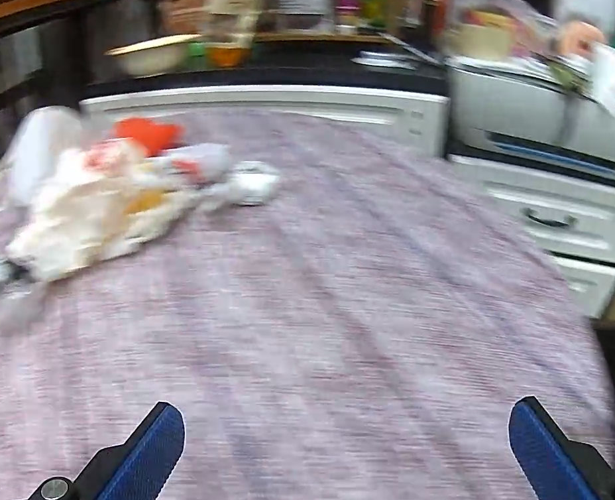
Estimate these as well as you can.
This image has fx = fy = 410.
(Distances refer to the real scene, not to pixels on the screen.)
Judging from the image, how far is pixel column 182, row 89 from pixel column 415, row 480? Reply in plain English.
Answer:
The distance is about 786 millimetres.
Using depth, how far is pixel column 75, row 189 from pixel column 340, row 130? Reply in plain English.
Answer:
About 335 millimetres.
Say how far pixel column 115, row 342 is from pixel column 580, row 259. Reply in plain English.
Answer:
Roughly 854 millimetres.
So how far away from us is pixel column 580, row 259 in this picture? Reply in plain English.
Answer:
723 millimetres.
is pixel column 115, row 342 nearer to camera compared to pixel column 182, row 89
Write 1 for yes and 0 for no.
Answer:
1
